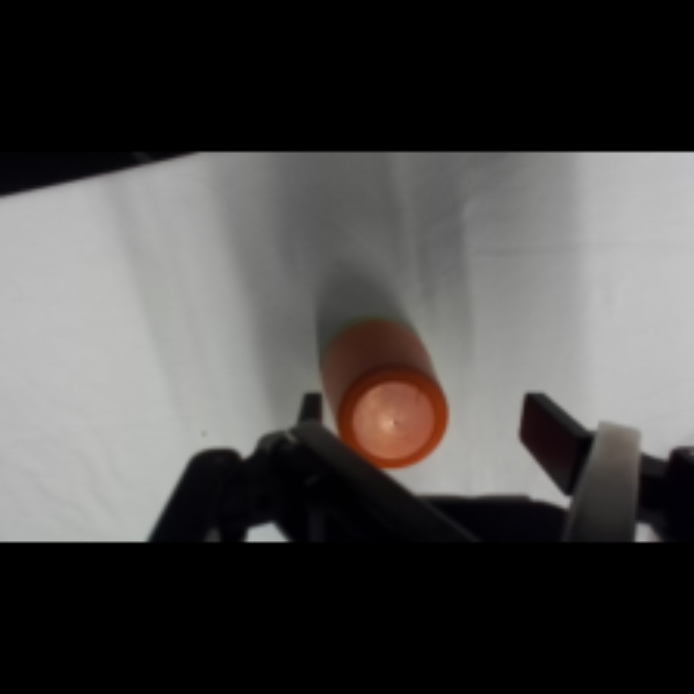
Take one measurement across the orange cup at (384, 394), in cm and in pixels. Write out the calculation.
Real size: about 5.4 cm
Opposite edges: (336, 412), (435, 376)
Size in the image = sqrt((435 - 336)^2 + (412 - 376)^2) = 105 px
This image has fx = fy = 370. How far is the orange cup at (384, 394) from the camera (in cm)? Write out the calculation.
Depth = focal length * real size / size in the image = 370 * 5.4 / 105 = 19.0 cm
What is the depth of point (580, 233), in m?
0.264
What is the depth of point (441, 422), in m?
0.194
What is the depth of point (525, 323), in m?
0.278
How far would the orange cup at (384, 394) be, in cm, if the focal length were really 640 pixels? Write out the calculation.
Depth = focal length * real size / size in the image = 640 * 5.4 / 105 = 32.9 cm
